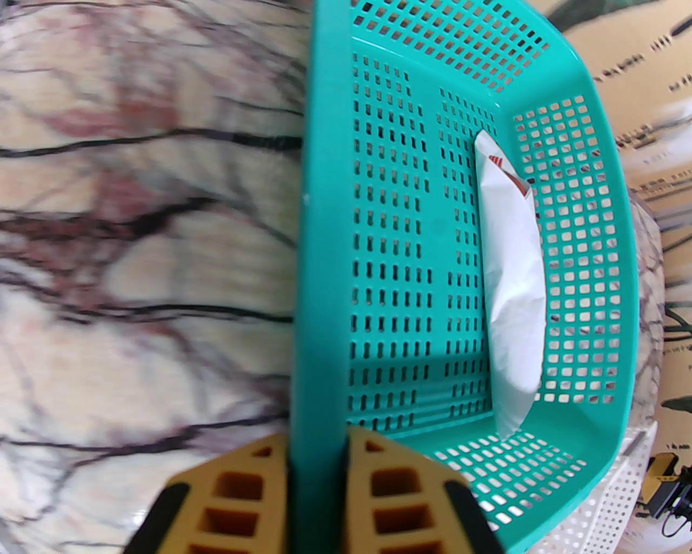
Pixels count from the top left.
What is the depth value of the green basket near x=411, y=216, in cm? Leave out the unit.
21.9
The spot at x=425, y=125 — depth, in cm? Leave out the unit.
23.6
Which is more close to camera, the spot at x=450, y=208 or the spot at x=270, y=460?
spot at x=270, y=460
closer one? the spot at x=545, y=228 / the spot at x=520, y=440
spot at x=520, y=440
what is distance of the spot at x=465, y=507 to the camera
In cm, please. Leave out the unit.
5.0
What is the direct line distance between the spot at x=450, y=208 and the green basket near x=411, y=216, in cm? Leave out the unit.
3.8
Depth of the spot at x=228, y=43 from the viewer, in cm? Leave out the unit.
20.3
